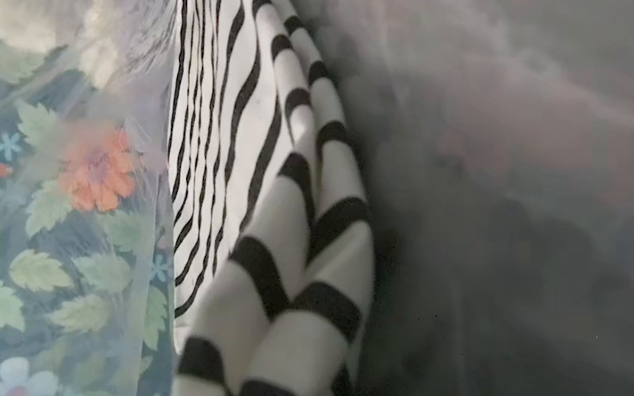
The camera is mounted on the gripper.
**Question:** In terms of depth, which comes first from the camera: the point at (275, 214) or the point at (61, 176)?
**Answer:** the point at (275, 214)

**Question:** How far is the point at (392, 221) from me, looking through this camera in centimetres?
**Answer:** approx. 9.8 centimeters

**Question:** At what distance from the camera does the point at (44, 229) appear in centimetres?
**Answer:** approx. 55.9 centimeters

